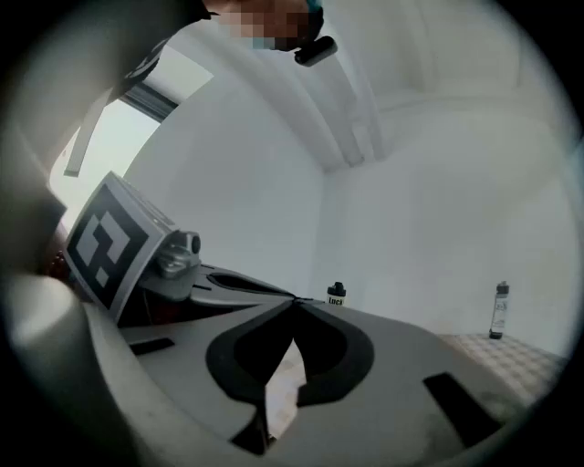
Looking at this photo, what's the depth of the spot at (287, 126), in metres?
0.771 m.

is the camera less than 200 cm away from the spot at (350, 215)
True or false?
True.

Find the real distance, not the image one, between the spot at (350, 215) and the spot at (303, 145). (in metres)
0.599 m.

